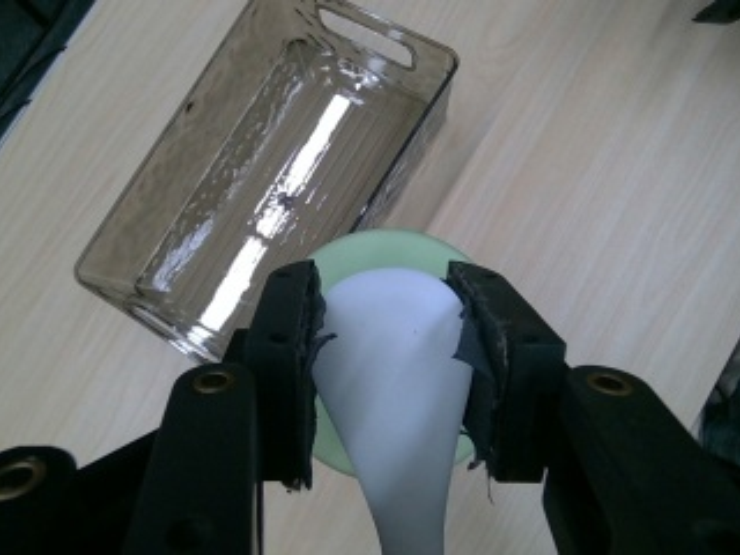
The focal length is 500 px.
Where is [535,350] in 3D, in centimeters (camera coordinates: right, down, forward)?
(2.5, 1.1, 7.8)

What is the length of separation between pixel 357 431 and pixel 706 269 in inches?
14.86

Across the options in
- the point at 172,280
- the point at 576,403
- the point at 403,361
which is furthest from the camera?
the point at 172,280

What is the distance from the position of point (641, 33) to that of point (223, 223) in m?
0.364

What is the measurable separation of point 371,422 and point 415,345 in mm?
16

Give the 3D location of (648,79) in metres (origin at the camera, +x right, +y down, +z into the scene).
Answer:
(0.214, -0.153, 0.399)

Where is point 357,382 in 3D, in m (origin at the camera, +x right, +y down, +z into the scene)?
(-0.002, 0.019, 0.092)

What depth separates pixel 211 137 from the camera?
0.391m

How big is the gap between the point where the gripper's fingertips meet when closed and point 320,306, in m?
0.014

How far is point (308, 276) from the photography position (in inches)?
4.28

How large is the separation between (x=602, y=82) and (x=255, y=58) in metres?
0.272

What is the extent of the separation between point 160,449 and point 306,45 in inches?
16.73

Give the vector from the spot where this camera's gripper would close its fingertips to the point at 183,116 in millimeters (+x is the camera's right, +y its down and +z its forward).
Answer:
(-134, -121, 232)

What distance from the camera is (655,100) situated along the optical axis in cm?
39.6

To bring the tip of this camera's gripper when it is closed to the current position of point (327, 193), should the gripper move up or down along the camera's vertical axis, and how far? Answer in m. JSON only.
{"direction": "up", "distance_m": 0.075}

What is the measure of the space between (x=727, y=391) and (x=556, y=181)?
0.193 metres

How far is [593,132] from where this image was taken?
39.5cm

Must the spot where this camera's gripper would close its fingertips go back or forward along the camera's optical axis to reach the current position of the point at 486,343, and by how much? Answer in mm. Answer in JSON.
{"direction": "back", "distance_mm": 23}

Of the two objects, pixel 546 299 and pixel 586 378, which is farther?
pixel 546 299

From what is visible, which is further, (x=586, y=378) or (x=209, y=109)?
(x=209, y=109)

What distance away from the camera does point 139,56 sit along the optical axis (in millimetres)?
435

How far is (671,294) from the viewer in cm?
37.3

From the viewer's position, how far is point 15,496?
52 millimetres

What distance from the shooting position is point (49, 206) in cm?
41.9

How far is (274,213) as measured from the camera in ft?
1.318

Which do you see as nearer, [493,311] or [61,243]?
[493,311]

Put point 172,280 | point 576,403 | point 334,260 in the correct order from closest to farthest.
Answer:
1. point 576,403
2. point 334,260
3. point 172,280
